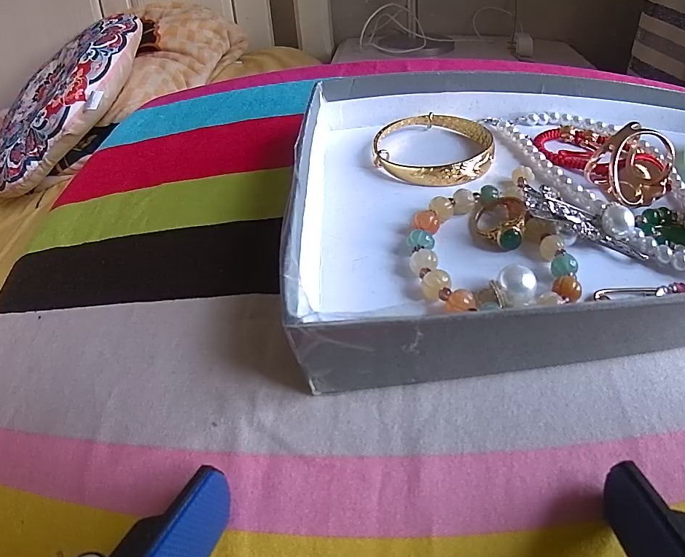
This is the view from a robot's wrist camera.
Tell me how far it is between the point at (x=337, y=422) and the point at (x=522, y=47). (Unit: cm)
82.7 centimetres.
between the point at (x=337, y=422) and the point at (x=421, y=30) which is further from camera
The point at (x=421, y=30).
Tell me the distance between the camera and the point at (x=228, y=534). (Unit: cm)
10.3 centimetres.
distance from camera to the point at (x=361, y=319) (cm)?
10.6 centimetres.
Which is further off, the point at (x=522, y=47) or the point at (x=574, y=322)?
The point at (x=522, y=47).
